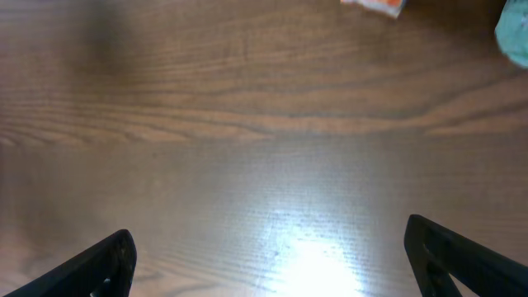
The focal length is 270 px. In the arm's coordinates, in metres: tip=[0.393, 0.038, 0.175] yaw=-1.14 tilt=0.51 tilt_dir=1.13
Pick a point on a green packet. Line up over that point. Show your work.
Green packet: at (512, 25)
Going straight down, the gripper lands at: (324, 173)
Offset right in the picture ≈ 0.128 m
Offset up in the picture ≈ 0.114 m
Picture right, in the arm's axes = (cos(yaw), sin(yaw)) = (cos(-1.14), sin(-1.14)) = (0.418, -0.909)
Picture up, in the arm's axes = (-sin(yaw), cos(yaw)) = (0.909, 0.418)
Move = offset right × picture right + offset up × picture up = 0.128 × (0.418, -0.909) + 0.114 × (0.909, 0.418) = (0.157, -0.069) m
Goal = tip + move = (0.393, 0.038) + (0.157, -0.069) = (0.550, -0.031) m
Length of the move = √(0.157² + (-0.069)²) = 0.171 m
Already lined up (within 0.02 m)? 0.171 ≥ 0.02, so no
